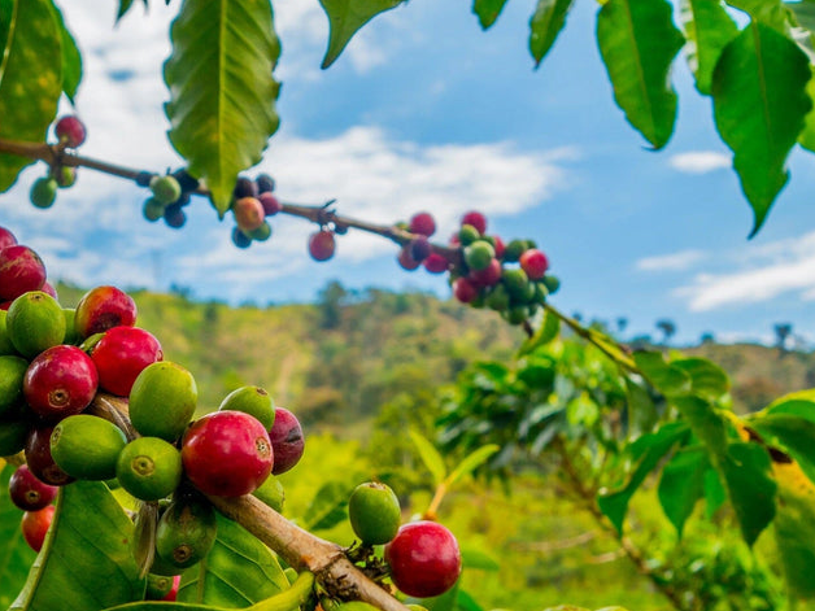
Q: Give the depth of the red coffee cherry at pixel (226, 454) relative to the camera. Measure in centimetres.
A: about 16.6 centimetres
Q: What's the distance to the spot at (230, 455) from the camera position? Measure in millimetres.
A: about 166 millimetres
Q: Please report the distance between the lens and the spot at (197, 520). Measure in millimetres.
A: about 176 millimetres
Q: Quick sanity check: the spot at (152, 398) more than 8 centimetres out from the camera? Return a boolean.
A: true
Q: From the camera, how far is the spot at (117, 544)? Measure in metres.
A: about 0.211 metres
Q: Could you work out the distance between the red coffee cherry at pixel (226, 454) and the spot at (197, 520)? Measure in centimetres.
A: about 1.8 centimetres
